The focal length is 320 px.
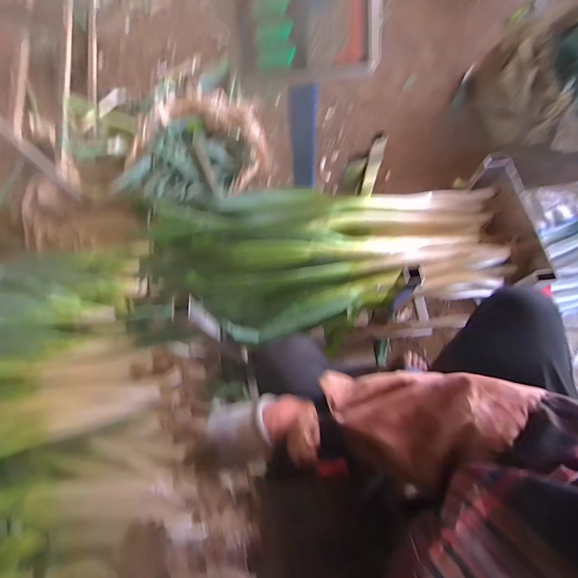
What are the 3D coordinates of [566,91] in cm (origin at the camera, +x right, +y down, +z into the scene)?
(92.5, -65.9, 105.7)

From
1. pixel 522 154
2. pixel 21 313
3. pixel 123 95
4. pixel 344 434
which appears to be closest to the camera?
pixel 344 434

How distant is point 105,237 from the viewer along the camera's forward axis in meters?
1.128

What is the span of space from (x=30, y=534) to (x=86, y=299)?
60.1cm

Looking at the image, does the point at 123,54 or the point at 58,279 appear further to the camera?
the point at 123,54

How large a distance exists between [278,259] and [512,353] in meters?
0.446

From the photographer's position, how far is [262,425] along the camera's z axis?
392 millimetres

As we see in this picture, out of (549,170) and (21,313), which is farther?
(549,170)

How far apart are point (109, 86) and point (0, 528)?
5.345ft

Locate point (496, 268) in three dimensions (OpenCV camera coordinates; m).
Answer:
(0.430, -0.043, 0.656)

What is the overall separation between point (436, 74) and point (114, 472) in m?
1.973

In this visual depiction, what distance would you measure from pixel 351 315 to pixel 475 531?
0.430 m

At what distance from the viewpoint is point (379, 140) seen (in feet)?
1.919

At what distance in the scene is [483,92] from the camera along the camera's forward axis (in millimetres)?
1192

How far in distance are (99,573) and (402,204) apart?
3.255 feet

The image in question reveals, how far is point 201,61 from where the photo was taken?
1404mm

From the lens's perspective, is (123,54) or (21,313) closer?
(21,313)

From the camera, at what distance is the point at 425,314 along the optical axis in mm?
896

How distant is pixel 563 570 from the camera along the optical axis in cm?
20.3

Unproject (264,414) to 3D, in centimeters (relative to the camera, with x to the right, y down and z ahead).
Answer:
(-3.1, 16.2, 41.0)

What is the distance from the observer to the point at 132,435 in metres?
0.743

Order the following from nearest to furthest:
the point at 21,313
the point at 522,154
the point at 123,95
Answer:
the point at 21,313, the point at 522,154, the point at 123,95

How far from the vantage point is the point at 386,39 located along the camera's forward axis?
137.4 cm
